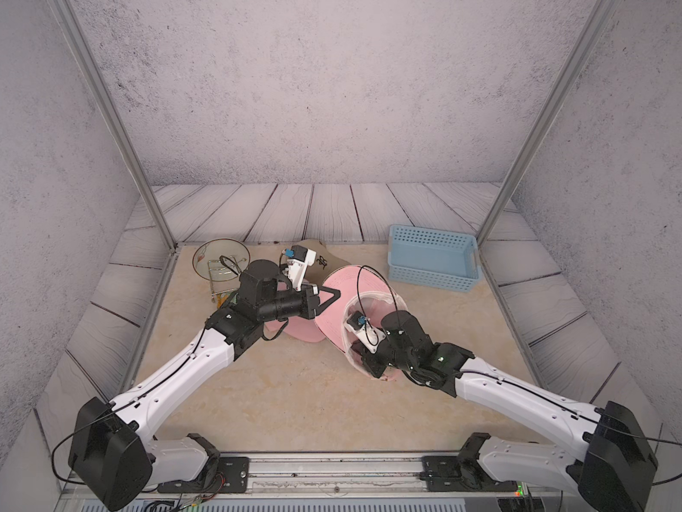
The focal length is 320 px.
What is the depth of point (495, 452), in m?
0.611
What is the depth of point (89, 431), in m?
0.404
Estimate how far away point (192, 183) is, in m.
1.075
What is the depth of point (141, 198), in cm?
106.9
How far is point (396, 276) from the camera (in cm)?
109.0
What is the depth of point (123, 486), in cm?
40.7
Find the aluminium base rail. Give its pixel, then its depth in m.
(231, 482), 0.732 m
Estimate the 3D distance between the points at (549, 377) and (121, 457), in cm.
105.7
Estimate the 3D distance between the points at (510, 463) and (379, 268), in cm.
68.0
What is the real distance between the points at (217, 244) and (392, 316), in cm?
59.6
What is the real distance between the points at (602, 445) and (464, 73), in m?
0.837
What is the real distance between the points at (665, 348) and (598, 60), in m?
0.645
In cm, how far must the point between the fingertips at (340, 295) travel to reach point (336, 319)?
5.2
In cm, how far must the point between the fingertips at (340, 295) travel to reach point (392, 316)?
12.2
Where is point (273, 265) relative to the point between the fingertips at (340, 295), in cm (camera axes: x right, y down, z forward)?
-13.2, -6.4, -11.3
